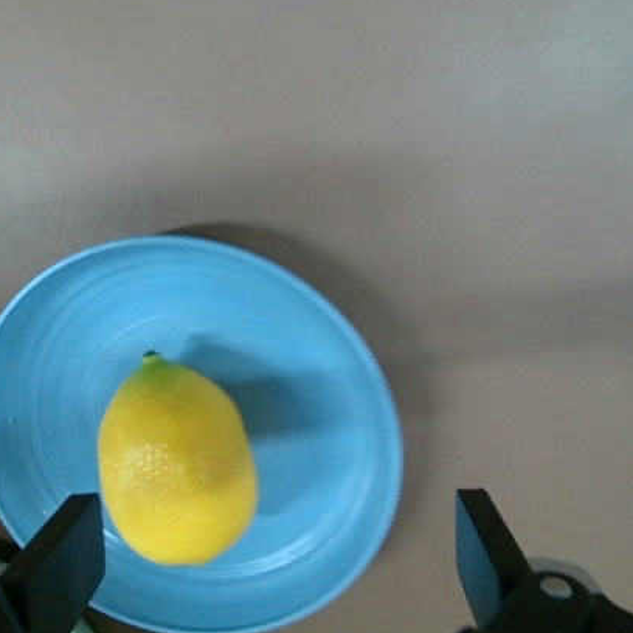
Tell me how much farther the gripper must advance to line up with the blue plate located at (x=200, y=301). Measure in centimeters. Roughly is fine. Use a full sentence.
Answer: The gripper's remaining advance to be level with the blue plate located at (x=200, y=301) is 11 cm.
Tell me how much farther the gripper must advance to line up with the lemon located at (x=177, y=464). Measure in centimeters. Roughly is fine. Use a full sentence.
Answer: The gripper's remaining advance to be level with the lemon located at (x=177, y=464) is 7 cm.
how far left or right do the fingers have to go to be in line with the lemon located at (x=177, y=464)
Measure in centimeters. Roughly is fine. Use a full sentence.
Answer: The off-center distance of the lemon located at (x=177, y=464) from the gripper centerline is 4 cm left.
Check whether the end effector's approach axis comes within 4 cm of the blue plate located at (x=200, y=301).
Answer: no
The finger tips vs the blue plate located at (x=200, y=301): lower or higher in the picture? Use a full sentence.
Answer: The finger tips are lower in the picture.
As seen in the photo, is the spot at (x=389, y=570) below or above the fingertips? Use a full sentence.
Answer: In the photo, the spot at (x=389, y=570) is below the fingertips.
